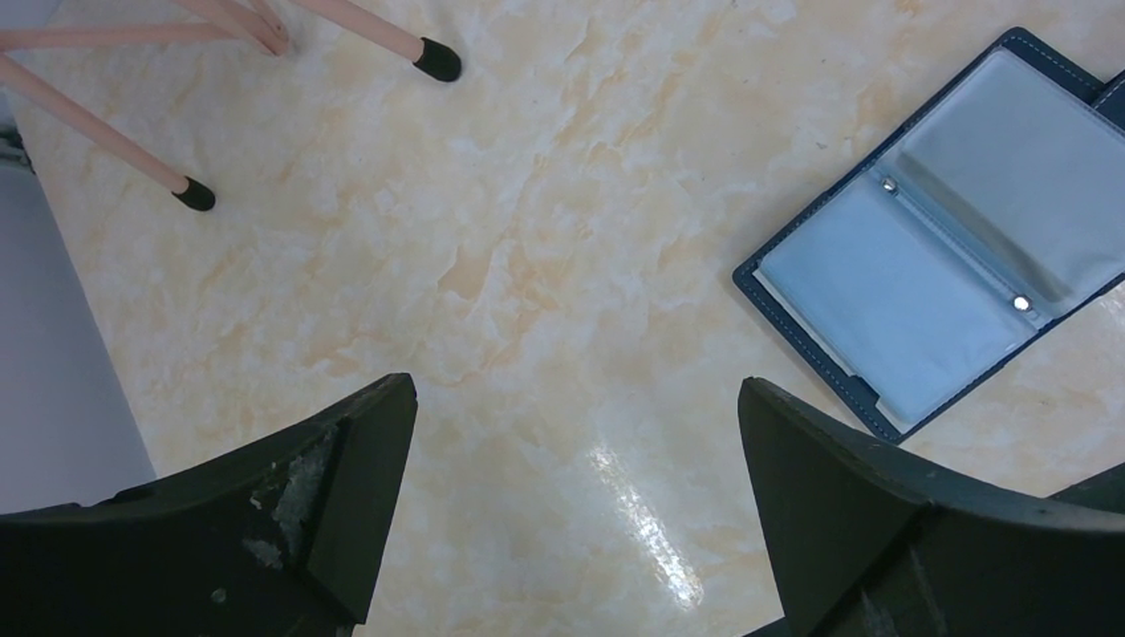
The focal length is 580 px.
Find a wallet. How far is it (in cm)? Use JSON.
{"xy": [954, 246], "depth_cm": 23.8}
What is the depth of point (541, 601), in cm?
32.1
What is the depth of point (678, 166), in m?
0.296
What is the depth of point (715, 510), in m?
0.286
